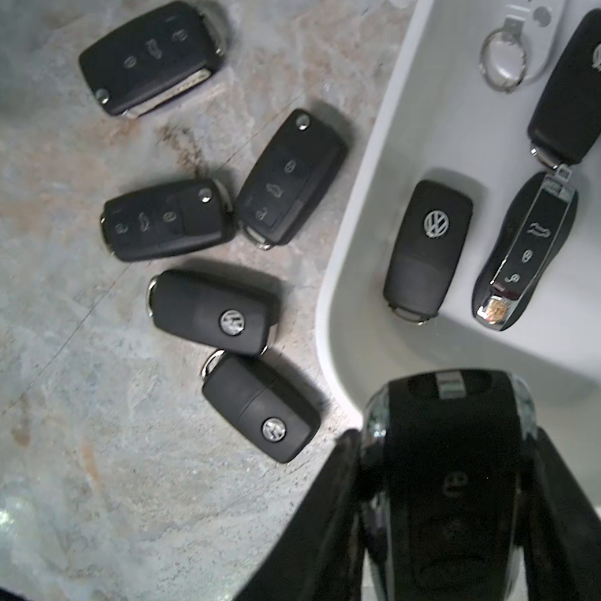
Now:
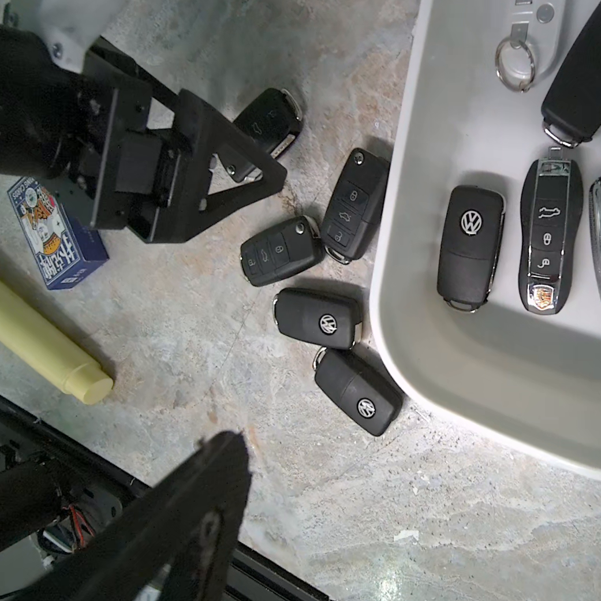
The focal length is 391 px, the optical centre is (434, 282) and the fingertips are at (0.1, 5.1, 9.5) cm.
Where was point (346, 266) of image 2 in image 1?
[264, 251]
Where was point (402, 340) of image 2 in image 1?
[348, 351]
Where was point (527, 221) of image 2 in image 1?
[512, 235]
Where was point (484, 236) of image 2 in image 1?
[448, 241]
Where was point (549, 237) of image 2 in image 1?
[530, 254]
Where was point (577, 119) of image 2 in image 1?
[561, 138]
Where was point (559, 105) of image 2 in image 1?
[546, 118]
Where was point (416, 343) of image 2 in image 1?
[359, 357]
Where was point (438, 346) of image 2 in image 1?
[379, 361]
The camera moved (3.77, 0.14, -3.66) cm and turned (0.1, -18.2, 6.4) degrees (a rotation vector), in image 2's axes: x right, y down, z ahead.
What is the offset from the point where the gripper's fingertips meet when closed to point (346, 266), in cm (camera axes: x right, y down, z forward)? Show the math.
In image 1: (264, 251)
Lens distortion: small
Corrected for the turn = (264, 251) rotated by (-0.1, 18.2, -6.4) degrees = (395, 265)
Parallax in x = 395 - 346 = 49 px
Pixels from centre = 395 - 434 = -39 px
Depth = (focal length * move right - pixels from centre * move ahead) / parallax = (391 * 3.77 - (-39) * (-3.66)) / 49 = (1474.07 - 142.74) / 49 = 1331.33 / 49 = 27.2 cm
Right of the camera = (x - centre x) * depth / focal length = (346 - 434) * 27.2 / 391 = -6.1 cm
Down from the camera = (y - centre y) * depth / focal length = (266 - 282) * 27.2 / 391 = -1.1 cm
Offset = (right, down, depth) - fingertips = (-6.1, -1.1, 27.2) - (0.1, 5.1, 9.5) = (-6.2, -6.2, 17.7) cm
Between the fingers? no
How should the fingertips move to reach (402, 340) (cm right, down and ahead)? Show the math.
In image 1: (348, 351)
Lens distortion: small
Corrected for the turn = (348, 351) rotated by (-0.1, 18.2, -6.4) degrees = (482, 353)
Parallax in x = 482 - 402 = 80 px
Pixels from centre = 482 - 434 = 48 px
Depth = (focal length * move right - pixels from centre * move ahead) / parallax = (391 * 3.77 - 48 * (-3.66)) / 80 = (1474.07 - (-175.68)) / 80 = 1649.75 / 80 = 20.6 cm
Right of the camera: about -1.7 cm
Down from the camera: about 2.8 cm
Offset = (right, down, depth) - fingertips = (-1.7, 2.8, 20.6) - (0.1, 5.1, 9.5) = (-1.8, -2.3, 11.1) cm
Between the fingers? no
